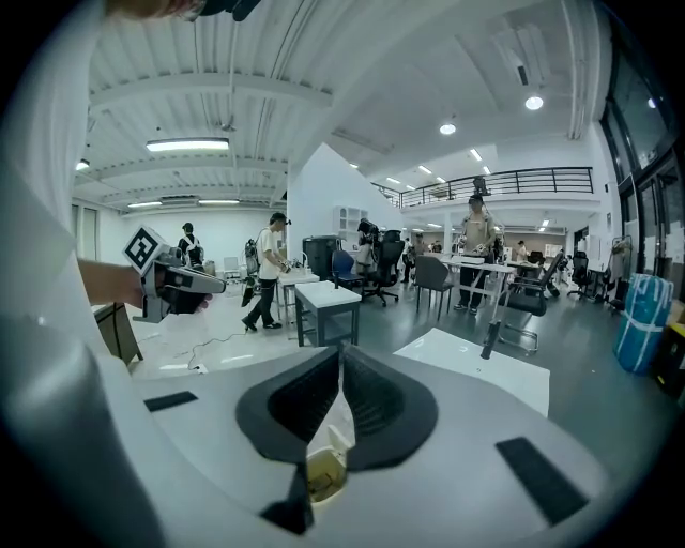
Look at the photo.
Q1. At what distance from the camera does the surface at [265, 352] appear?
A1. 163 cm

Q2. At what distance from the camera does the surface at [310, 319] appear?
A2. 170 cm

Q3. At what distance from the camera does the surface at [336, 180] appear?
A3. 368 cm

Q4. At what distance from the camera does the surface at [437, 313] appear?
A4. 203 cm

